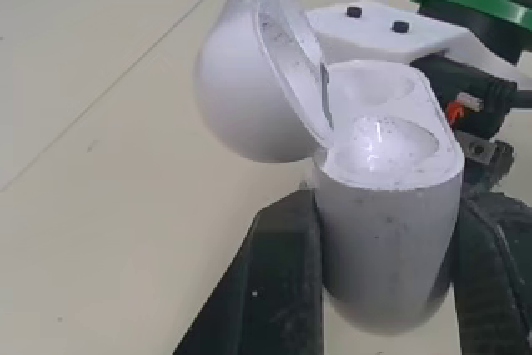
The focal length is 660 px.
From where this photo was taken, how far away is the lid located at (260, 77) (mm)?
Close to 89 millimetres.

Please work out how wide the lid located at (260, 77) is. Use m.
Around 0.021 metres across.

